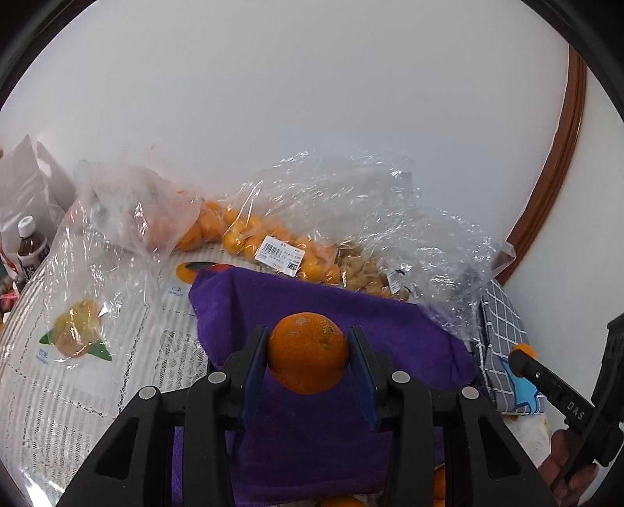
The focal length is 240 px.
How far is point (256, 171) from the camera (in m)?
0.34
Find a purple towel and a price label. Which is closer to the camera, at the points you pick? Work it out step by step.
Purple towel: pixel (332, 441), depth ≈ 16.6 cm
Price label: pixel (280, 253), depth ≈ 31.2 cm
Compare the depths: 16.6 < 31.2
Closer to the camera: purple towel
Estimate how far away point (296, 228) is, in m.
0.34
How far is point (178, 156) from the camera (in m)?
0.31
